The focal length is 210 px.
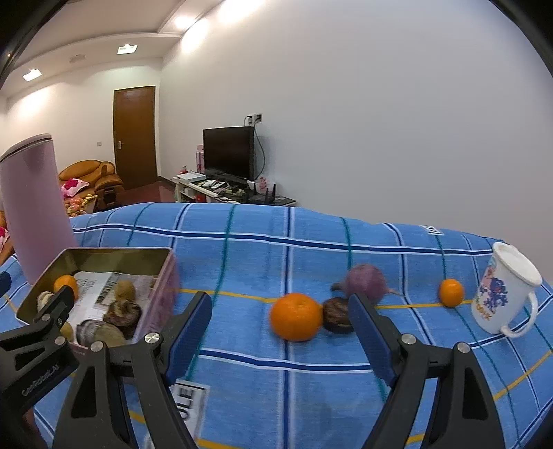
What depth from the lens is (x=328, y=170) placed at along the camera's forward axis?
51.74 inches

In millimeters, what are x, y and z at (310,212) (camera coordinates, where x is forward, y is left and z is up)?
(293, -44, 35)

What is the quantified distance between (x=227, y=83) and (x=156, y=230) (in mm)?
2108

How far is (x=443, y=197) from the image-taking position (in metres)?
0.85

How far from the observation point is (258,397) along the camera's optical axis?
0.416 ft

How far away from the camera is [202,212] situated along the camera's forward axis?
11.45 inches

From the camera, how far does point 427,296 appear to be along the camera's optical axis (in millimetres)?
230

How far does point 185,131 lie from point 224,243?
9.811 ft

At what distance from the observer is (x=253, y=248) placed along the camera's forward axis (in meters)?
0.26

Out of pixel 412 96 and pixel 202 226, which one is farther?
pixel 412 96

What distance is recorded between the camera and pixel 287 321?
171 millimetres

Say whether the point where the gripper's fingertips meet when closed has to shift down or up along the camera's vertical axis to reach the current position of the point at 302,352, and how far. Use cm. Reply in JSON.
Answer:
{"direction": "down", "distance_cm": 6.5}

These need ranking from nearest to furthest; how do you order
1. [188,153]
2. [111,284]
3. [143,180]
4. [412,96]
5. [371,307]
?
[371,307] → [111,284] → [412,96] → [188,153] → [143,180]

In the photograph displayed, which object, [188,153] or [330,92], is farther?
[188,153]

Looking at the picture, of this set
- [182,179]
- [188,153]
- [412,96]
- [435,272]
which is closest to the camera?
[435,272]

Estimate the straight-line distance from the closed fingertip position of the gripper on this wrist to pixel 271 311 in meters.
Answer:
0.06

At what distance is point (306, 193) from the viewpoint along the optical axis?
1.50m

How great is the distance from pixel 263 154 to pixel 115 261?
5.259 ft

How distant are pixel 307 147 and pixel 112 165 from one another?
335.1cm

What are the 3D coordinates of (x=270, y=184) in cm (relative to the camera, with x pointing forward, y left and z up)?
(164.6, 7.1, 42.3)

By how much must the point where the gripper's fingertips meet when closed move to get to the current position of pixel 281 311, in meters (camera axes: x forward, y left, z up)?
(0.049, -0.001, -0.028)

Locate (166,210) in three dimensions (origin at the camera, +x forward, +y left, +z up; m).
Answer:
(0.295, 0.176, 0.043)

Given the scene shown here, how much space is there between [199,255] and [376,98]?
1.24 metres

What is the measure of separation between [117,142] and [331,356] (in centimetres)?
449.9

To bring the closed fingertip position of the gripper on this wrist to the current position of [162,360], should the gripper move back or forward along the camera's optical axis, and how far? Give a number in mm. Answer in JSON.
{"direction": "back", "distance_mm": 69}

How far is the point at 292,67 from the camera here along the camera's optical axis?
118.0 cm
